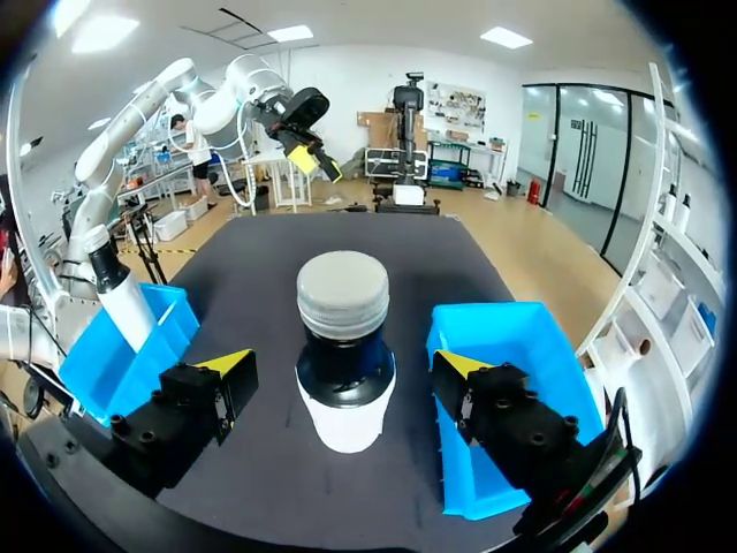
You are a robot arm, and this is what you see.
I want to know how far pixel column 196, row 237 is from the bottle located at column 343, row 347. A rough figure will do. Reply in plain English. Estimated: 2.8 m.
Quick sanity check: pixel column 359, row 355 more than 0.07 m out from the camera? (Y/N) Y
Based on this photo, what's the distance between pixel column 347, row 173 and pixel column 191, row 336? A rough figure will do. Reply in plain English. Close to 4.0 m.
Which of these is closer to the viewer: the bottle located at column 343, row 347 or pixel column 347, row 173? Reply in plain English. That's the bottle located at column 343, row 347.
